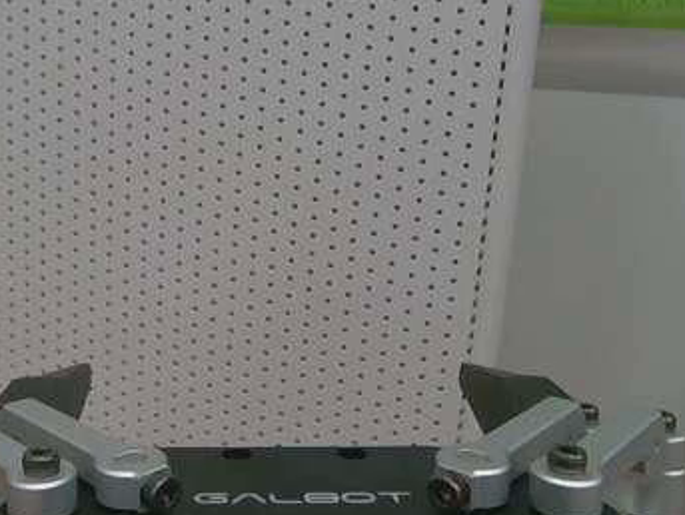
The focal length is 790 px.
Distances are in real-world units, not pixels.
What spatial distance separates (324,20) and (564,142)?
1.868ft

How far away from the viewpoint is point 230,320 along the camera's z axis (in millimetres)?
710

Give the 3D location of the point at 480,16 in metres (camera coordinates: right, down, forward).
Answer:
(0.105, -0.186, 0.614)

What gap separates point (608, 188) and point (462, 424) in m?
0.529

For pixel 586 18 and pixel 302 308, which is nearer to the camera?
pixel 302 308

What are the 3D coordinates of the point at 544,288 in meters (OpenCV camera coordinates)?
(0.280, 0.041, 1.163)

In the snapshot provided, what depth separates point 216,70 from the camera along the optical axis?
2.135 ft

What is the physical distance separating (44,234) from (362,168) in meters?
0.306

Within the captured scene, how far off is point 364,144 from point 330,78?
6.1 centimetres

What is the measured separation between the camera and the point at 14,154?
2.290ft

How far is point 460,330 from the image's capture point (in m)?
0.684

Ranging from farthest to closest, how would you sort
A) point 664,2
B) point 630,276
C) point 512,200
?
point 630,276, point 664,2, point 512,200

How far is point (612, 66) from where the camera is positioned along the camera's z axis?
1.070m

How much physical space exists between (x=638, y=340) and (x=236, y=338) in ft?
2.215

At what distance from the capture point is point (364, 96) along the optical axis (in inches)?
25.24

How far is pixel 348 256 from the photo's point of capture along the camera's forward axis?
679mm

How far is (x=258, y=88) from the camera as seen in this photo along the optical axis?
25.61 inches

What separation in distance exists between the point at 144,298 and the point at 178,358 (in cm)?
6.4

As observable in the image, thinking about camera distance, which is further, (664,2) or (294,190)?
(664,2)

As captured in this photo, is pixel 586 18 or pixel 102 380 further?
pixel 586 18

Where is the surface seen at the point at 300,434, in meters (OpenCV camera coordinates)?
(-0.040, 0.159, 0.726)

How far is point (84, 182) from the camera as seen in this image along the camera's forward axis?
2.281ft

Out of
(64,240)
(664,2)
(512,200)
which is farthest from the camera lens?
(664,2)
